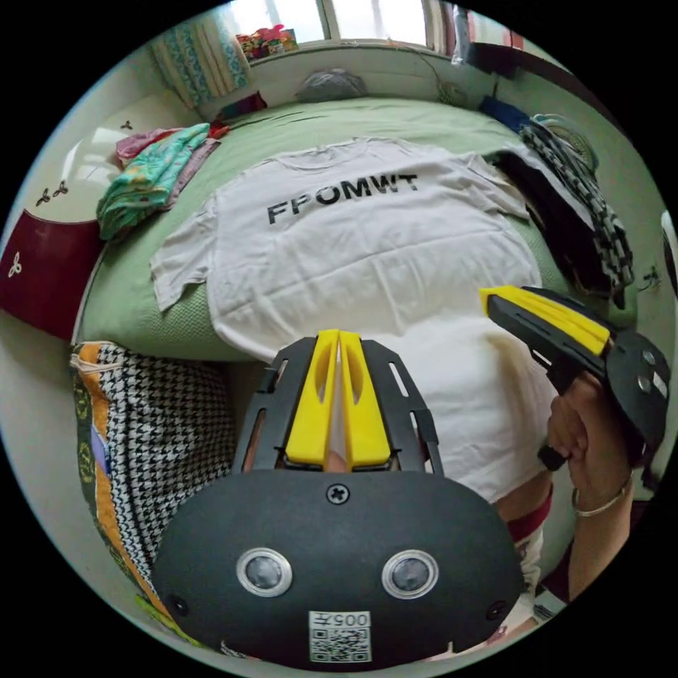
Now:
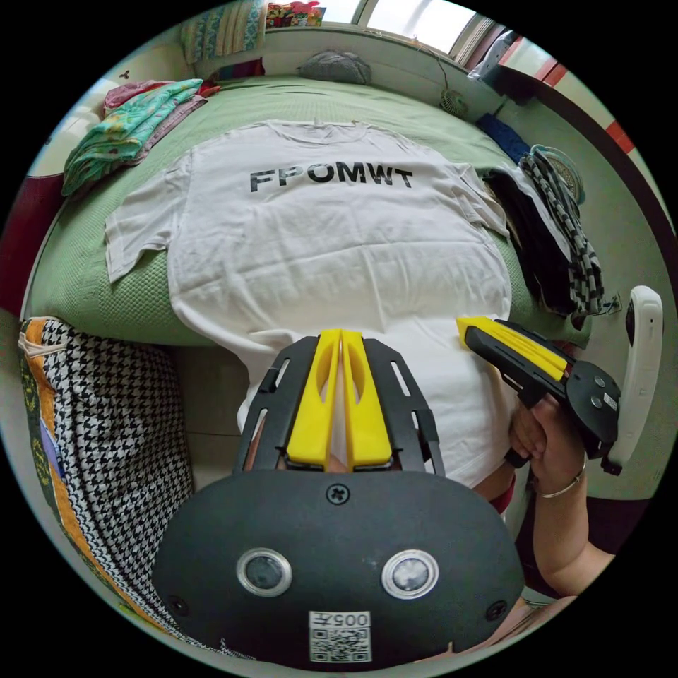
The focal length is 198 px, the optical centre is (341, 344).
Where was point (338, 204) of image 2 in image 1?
[347, 221]
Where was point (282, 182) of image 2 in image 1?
[295, 211]
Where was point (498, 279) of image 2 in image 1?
[523, 265]
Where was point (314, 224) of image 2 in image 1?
[326, 243]
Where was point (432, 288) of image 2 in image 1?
[448, 286]
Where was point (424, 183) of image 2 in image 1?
[430, 182]
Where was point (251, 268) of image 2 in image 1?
[275, 290]
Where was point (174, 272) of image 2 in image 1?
[214, 300]
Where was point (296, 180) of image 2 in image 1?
[307, 206]
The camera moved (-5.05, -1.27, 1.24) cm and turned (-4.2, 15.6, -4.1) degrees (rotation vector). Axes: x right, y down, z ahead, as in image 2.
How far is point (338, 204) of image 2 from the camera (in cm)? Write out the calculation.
Match in image 1: (347, 221)
Lens distortion: too large to triangulate
Depth ≈ 27.0 cm
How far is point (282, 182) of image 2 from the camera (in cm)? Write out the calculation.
Match in image 1: (295, 211)
Lens distortion: too large to triangulate
Depth ≈ 25.7 cm
